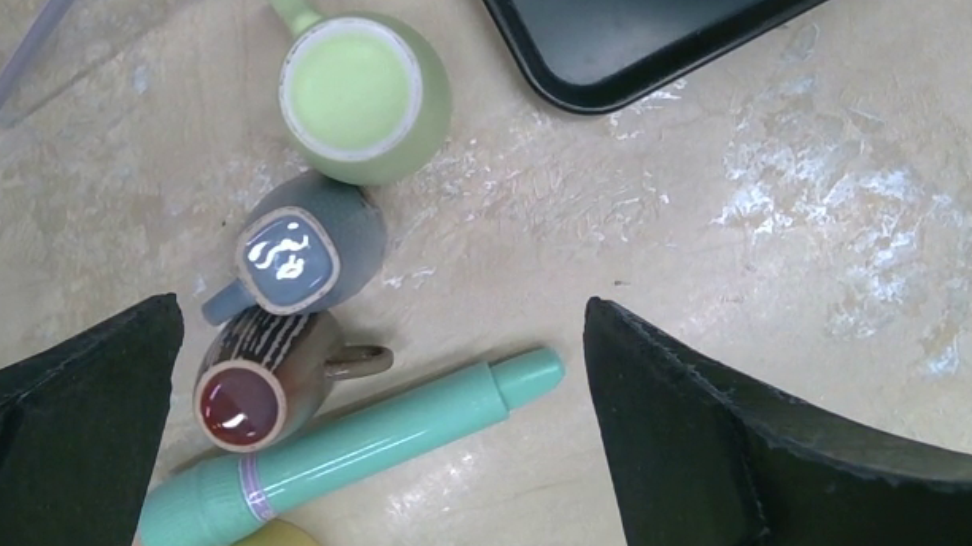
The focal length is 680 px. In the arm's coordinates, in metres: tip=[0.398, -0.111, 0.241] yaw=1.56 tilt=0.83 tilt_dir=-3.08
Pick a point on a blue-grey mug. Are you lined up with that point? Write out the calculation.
Blue-grey mug: pixel (312, 238)
Going straight down, the gripper lands at: (430, 237)
Offset right in the picture ≈ -0.045 m
Offset up in the picture ≈ 0.006 m
Picture right, in the arm's axes = (cos(yaw), sin(yaw)) = (cos(1.56), sin(1.56)) = (0.011, 1.000)
Picture up, in the arm's axes = (-sin(yaw), cos(yaw)) = (-1.000, 0.011)
Move = offset right · picture right + offset up · picture up = -0.045 · (0.011, 1.000) + 0.006 · (-1.000, 0.011) = (-0.006, -0.045) m
Goal = tip + move = (0.398, -0.111) + (-0.006, -0.045) = (0.392, -0.156) m
Length of the move = √((-0.006)² + (-0.045)²) = 0.045 m
Lined up (within 0.02 m)? 0.045 ≥ 0.02, so no
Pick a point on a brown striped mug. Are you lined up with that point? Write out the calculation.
Brown striped mug: pixel (280, 357)
Going straight down, the gripper lands at: (430, 237)
Offset right in the picture ≈ -0.063 m
Offset up in the picture ≈ -0.049 m
Picture right, in the arm's axes = (cos(yaw), sin(yaw)) = (cos(1.56), sin(1.56)) = (0.011, 1.000)
Picture up, in the arm's axes = (-sin(yaw), cos(yaw)) = (-1.000, 0.011)
Move = offset right · picture right + offset up · picture up = -0.063 · (0.011, 1.000) + (-0.049) · (-1.000, 0.011) = (0.048, -0.064) m
Goal = tip + move = (0.398, -0.111) + (0.048, -0.064) = (0.446, -0.175) m
Length of the move = √(0.048² + (-0.064)²) = 0.080 m
Lined up (within 0.02 m)? 0.080 ≥ 0.02, so no
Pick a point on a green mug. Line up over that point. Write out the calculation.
Green mug: pixel (364, 89)
Going straight down, the gripper lands at: (430, 237)
Offset right in the picture ≈ -0.022 m
Offset up in the picture ≈ 0.066 m
Picture right, in the arm's axes = (cos(yaw), sin(yaw)) = (cos(1.56), sin(1.56)) = (0.011, 1.000)
Picture up, in the arm's axes = (-sin(yaw), cos(yaw)) = (-1.000, 0.011)
Move = offset right · picture right + offset up · picture up = -0.022 · (0.011, 1.000) + 0.066 · (-1.000, 0.011) = (-0.066, -0.021) m
Goal = tip + move = (0.398, -0.111) + (-0.066, -0.021) = (0.332, -0.132) m
Length of the move = √((-0.066)² + (-0.021)²) = 0.069 m
Lined up before the move (within 0.02 m)? 0.069 ≥ 0.02, so no
